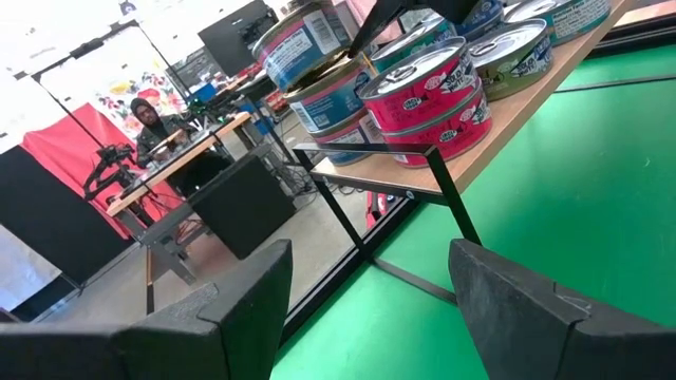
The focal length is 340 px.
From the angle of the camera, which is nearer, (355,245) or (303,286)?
(355,245)

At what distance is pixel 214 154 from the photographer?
295.3 cm

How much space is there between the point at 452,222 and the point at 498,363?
35.9 centimetres

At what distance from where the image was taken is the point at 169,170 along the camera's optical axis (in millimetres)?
2545

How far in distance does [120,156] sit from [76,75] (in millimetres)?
1608

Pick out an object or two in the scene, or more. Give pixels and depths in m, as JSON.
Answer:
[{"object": "tin", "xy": [301, 43], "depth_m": 0.284}]

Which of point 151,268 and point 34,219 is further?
point 34,219

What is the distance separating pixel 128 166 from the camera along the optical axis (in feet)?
10.34

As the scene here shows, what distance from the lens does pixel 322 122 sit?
1.037ft

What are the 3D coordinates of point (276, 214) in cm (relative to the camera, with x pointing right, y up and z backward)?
(-50.8, -16.9, -268.4)

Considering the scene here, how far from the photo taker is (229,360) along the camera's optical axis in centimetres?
6.1

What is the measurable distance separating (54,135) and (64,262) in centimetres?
154.9

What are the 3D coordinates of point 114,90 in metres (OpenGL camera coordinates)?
(-2.612, 1.189, -3.910)

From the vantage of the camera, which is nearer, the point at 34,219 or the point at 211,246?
the point at 211,246

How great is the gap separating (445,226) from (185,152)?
254.4 cm

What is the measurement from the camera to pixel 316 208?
8.755 feet

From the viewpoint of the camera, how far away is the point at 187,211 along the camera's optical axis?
2.63m

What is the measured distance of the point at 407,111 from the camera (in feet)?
0.76
